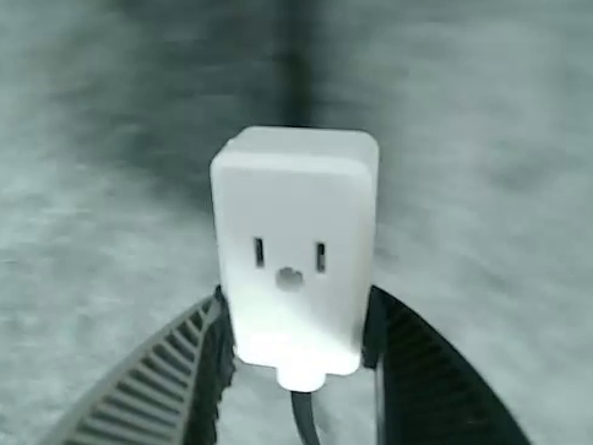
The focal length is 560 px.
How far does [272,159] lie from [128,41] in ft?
0.16

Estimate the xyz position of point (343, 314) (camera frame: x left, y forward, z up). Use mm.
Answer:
(-9, 106, -17)

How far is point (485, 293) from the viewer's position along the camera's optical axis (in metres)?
0.14

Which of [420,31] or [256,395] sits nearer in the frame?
[420,31]

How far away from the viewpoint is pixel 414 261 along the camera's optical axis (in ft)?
0.45

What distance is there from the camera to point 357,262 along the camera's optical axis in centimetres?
10.1

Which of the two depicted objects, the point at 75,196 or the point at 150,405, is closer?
the point at 150,405

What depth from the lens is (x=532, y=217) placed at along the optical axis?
131 millimetres

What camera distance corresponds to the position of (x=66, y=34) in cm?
11.6

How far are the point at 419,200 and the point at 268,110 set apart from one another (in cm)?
4.1

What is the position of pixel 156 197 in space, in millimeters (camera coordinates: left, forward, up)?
(33, 131, 6)

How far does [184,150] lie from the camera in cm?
12.7

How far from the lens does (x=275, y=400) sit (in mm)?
156

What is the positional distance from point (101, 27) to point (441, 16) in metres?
0.07

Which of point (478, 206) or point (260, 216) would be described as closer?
point (260, 216)

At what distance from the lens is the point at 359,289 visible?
104 mm

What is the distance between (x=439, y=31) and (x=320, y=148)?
0.04 m
